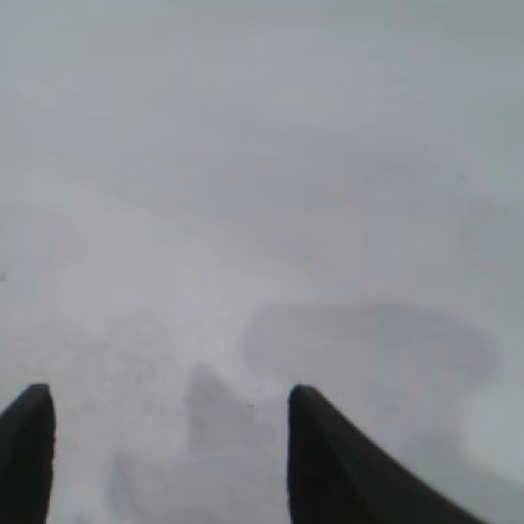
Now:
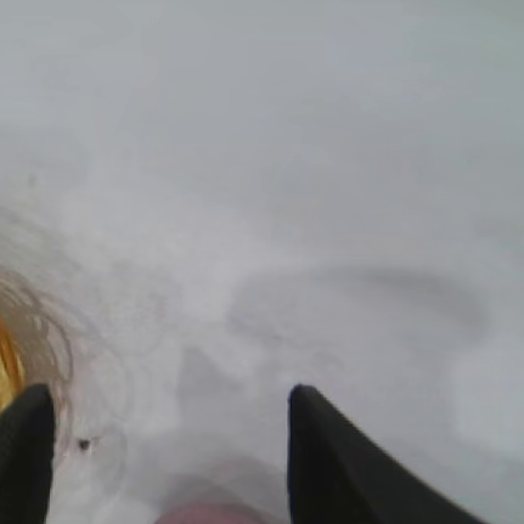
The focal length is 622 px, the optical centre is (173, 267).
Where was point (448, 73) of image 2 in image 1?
[378, 140]
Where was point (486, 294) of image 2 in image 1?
[442, 344]
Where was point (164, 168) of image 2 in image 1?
[126, 251]
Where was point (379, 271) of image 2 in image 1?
[339, 331]
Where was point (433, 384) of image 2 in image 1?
[403, 437]
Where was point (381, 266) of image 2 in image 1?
[339, 326]
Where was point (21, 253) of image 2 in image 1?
out of view
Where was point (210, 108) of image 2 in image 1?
[164, 191]
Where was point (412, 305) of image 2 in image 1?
[374, 361]
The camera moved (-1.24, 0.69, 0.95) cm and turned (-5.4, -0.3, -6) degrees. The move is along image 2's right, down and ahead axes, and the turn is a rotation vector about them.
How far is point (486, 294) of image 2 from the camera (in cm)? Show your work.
In image 1: (442, 344)
Lens distortion: small
With the camera's turn undone = (442, 344) rotated by (5.4, 0.3, 6) degrees = (437, 313)
Shift in x = 437 - 486 = -49 px
Pixels from centre = 437 - 173 = 264 px
Depth = (focal length × move right - pixels from centre × move ahead) / shift = (622 × (-1.24) - 264 × 0.95) / (-49) = (-771.28 - 250.8) / (-49) = -1022.08 / (-49) = 20.9 cm
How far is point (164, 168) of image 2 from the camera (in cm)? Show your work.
In image 1: (126, 251)
Lens distortion: small
With the camera's turn undone = (126, 251) rotated by (5.4, 0.3, 6) degrees = (134, 187)
Shift in x = 134 - 164 = -30 px
Pixels from centre = 134 - 173 = -39 px
Depth = (focal length × move right - pixels from centre × move ahead) / shift = (622 × (-1.24) - (-39) × 0.95) / (-30) = (-771.28 - (-37.05)) / (-30) = -734.23 / (-30) = 24.5 cm
